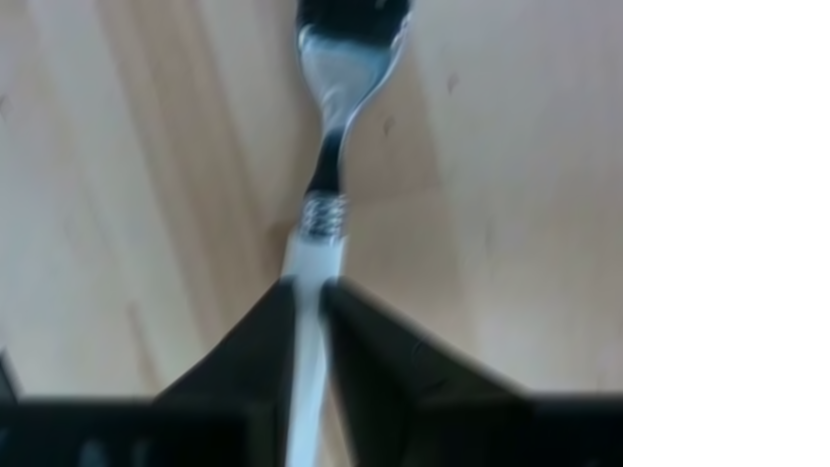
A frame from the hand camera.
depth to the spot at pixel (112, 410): 0.033 m.
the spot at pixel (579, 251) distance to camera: 0.085 m.
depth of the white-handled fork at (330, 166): 0.098 m.
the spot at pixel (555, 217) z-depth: 0.085 m.
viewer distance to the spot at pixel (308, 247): 0.101 m.
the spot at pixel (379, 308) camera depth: 0.091 m.
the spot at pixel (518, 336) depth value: 0.095 m.
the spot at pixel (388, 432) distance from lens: 0.072 m.
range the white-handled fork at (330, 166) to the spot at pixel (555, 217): 0.043 m.
